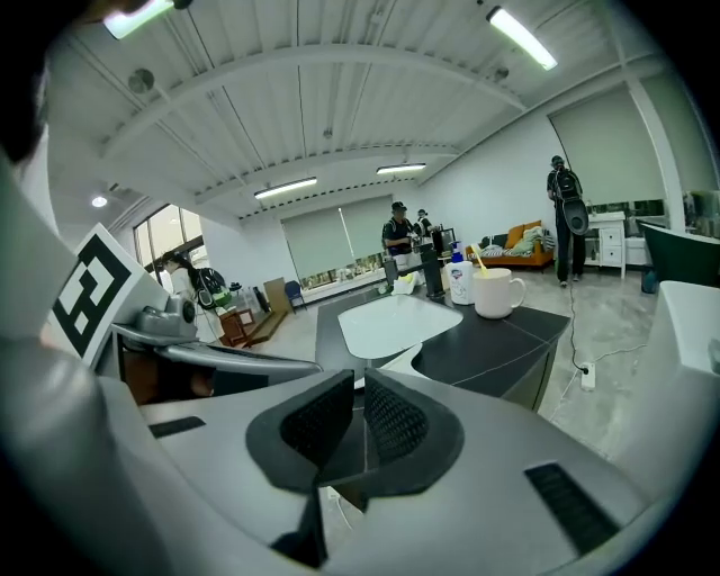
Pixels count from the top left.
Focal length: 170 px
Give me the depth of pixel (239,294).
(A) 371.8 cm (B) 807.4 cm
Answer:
(A)
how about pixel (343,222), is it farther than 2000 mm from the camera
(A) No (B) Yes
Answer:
(B)
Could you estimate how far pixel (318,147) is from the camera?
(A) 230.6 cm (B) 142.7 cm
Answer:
(A)
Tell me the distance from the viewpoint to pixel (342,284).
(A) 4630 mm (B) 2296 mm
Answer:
(A)
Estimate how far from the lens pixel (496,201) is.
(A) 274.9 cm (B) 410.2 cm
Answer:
(A)
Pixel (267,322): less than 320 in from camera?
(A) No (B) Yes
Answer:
(B)
